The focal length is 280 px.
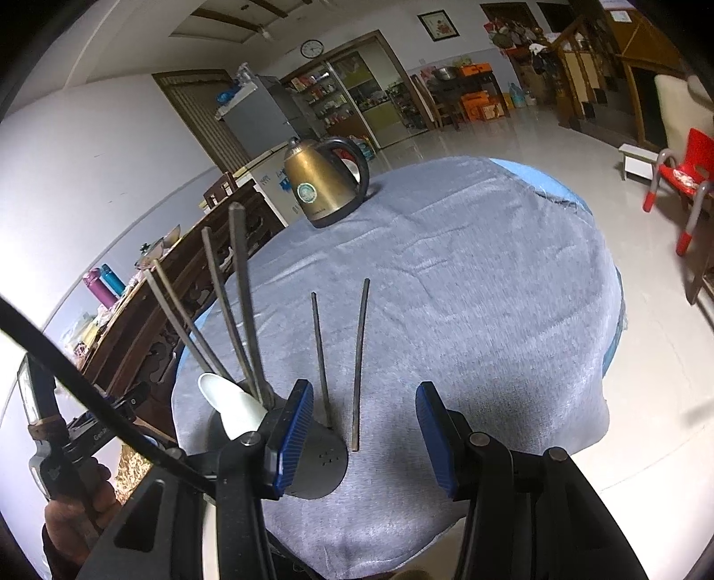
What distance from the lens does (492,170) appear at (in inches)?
17.67

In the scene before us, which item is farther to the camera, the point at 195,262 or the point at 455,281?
the point at 195,262

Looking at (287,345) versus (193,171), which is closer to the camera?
(287,345)

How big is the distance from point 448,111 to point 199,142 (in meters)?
3.392

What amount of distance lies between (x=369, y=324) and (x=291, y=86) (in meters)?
4.809

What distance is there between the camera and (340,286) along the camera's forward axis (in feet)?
1.378

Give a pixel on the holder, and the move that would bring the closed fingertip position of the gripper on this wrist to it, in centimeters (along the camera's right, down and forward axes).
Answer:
(319, 464), offset (-3.4, 8.0, 5.9)

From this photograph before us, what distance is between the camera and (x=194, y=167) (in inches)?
74.05

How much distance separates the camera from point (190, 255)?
680 millimetres

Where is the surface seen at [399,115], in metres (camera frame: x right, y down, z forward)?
(0.670, -3.537, 3.903)

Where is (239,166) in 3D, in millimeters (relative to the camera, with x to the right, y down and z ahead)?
(-1335, -1621, 2456)

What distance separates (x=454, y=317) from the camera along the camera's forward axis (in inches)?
10.73

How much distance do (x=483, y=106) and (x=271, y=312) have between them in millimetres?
4177

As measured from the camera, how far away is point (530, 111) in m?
2.562

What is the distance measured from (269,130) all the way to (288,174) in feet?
8.528

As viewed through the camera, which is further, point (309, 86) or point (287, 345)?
point (309, 86)

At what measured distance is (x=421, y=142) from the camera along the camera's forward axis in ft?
10.407

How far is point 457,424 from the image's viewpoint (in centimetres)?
8.6
